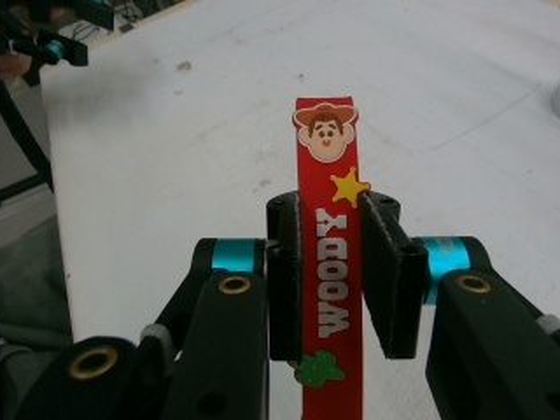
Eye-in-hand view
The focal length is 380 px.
how far away is the red strip at x=326, y=254 from the camera in this shot
Answer:
~10.2 cm
Pixel x=326, y=90 and pixel x=410, y=392: which of them is farther from the lens?
Answer:
Pixel x=326, y=90
For pixel x=251, y=128 and pixel x=541, y=226, which is farther from the camera?
Answer:
Pixel x=251, y=128
